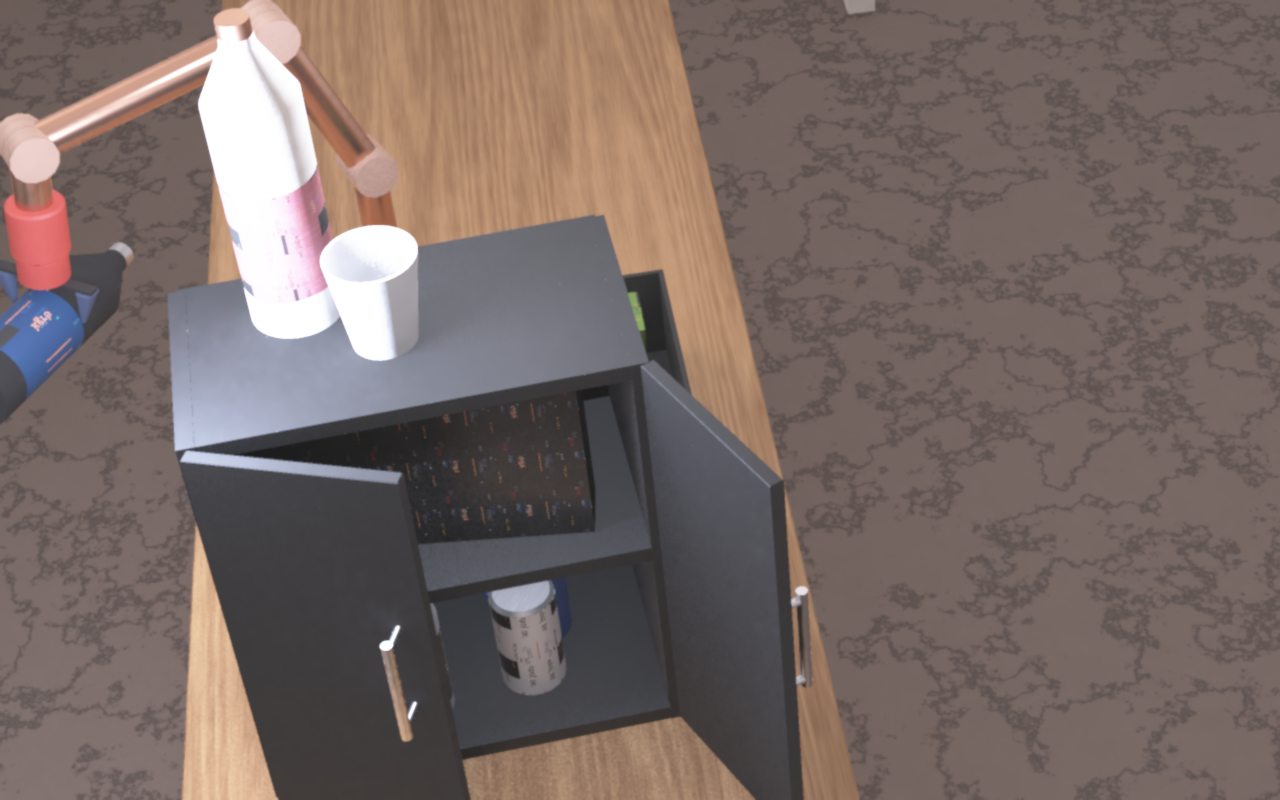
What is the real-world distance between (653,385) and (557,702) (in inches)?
18.08

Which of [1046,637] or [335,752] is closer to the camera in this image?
[335,752]

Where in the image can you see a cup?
[375, 289]

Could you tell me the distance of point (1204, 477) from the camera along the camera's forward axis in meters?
3.49

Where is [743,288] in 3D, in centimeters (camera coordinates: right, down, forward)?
(17.6, -19.0, 394.1)

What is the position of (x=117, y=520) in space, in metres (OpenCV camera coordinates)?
(-0.820, 0.189, 3.630)

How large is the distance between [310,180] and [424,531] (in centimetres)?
37.1

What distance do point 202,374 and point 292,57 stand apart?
0.65 metres

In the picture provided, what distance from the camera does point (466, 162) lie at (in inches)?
123.05

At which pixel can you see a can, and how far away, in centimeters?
[528,637], 229.6 centimeters

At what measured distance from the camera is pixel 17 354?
258.0 cm

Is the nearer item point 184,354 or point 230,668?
point 184,354

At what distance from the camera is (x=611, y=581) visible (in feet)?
8.11

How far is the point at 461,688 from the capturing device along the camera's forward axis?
2372mm

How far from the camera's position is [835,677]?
10.663 feet

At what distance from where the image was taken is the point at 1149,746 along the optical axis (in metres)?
3.11

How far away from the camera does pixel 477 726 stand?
233.1 centimetres

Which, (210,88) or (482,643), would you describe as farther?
(482,643)

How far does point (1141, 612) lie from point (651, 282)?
1.01 metres
